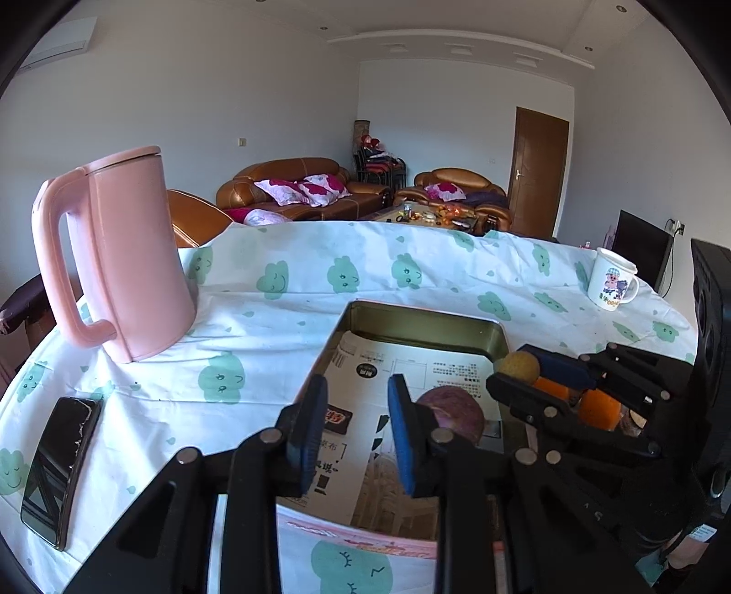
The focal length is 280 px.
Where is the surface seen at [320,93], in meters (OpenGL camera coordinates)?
(-0.506, 3.012, -2.956)

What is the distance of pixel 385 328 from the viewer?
0.28m

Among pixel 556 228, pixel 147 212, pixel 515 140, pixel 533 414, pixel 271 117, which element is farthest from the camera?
pixel 556 228

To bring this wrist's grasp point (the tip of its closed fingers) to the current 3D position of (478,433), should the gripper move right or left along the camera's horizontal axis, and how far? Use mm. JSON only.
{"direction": "right", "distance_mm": 72}

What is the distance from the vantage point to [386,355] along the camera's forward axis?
0.26 m

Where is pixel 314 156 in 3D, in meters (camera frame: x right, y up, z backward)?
(-0.581, 2.103, -3.317)

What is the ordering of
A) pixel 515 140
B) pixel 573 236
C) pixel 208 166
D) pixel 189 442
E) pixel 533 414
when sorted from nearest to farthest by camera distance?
1. pixel 533 414
2. pixel 189 442
3. pixel 208 166
4. pixel 573 236
5. pixel 515 140

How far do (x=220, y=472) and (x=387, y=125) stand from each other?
487.6 centimetres

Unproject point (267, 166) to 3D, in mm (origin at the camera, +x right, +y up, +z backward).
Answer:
(-916, 1496, -2470)

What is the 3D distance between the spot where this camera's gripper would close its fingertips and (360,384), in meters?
0.10

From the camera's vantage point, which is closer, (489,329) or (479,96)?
(489,329)

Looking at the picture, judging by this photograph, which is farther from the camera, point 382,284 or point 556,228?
point 556,228

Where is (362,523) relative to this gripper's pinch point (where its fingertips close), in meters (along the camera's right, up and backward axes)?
(0.003, -0.090, -0.001)

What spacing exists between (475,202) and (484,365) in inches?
139.11

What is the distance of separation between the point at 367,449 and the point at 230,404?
11.3 cm

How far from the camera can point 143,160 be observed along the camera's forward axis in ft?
0.57

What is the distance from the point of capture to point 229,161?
2.24 metres

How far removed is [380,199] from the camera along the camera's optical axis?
10.760 ft

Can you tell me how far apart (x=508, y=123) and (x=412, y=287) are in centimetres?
441.8

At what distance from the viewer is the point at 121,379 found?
0.20m

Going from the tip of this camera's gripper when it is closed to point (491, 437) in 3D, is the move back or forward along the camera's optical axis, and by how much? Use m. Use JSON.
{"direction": "forward", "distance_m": 0.049}

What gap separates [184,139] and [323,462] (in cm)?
265.5

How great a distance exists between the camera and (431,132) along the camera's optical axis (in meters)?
3.58

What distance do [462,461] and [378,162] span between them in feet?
14.16

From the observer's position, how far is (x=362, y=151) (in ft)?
12.36

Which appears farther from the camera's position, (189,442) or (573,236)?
(573,236)

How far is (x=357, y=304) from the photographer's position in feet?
0.87
